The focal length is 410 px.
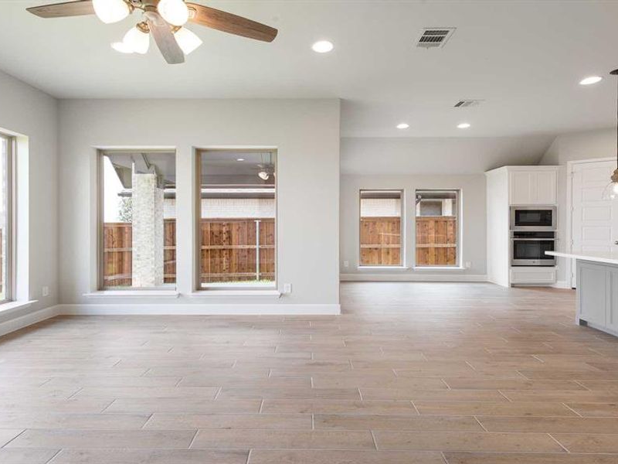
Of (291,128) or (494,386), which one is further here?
(291,128)

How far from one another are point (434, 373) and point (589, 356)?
5.01 ft

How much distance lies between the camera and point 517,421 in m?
2.36

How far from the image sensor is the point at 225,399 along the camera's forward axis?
2.63 metres

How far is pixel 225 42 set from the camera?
11.7 ft

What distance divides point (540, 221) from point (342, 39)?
585 centimetres

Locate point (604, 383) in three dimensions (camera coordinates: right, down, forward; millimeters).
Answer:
(2110, 1085, 2940)

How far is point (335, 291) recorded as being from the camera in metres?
5.11

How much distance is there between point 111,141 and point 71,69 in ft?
3.64

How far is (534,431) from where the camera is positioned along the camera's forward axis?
224 centimetres

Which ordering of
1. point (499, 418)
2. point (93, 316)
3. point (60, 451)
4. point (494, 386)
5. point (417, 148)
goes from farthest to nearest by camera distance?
point (417, 148) > point (93, 316) > point (494, 386) > point (499, 418) > point (60, 451)

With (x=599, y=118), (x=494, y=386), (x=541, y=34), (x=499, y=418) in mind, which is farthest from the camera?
(x=599, y=118)

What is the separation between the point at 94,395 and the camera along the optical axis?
267 cm

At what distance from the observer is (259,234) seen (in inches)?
217

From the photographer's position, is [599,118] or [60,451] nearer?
[60,451]

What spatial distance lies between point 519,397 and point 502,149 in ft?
20.2

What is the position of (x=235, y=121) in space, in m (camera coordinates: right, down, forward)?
(-0.92, -1.39, 5.10)

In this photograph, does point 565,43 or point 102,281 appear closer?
point 565,43

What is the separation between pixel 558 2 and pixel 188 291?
15.3 feet

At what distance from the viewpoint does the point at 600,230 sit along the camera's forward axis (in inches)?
272

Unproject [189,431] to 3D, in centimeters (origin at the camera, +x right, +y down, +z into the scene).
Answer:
(-66, 110, 223)

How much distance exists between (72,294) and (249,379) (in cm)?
335

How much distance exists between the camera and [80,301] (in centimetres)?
511
